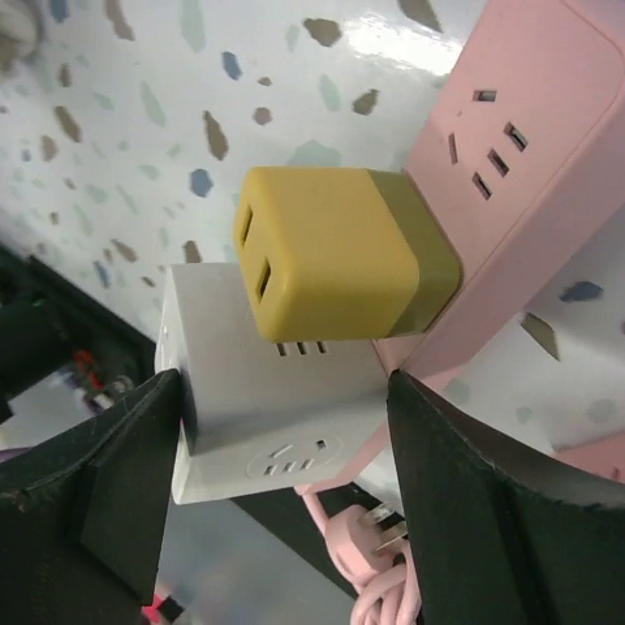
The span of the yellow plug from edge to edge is 5 centimeters.
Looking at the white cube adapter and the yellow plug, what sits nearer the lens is the yellow plug.
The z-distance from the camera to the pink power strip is 10 centimeters.
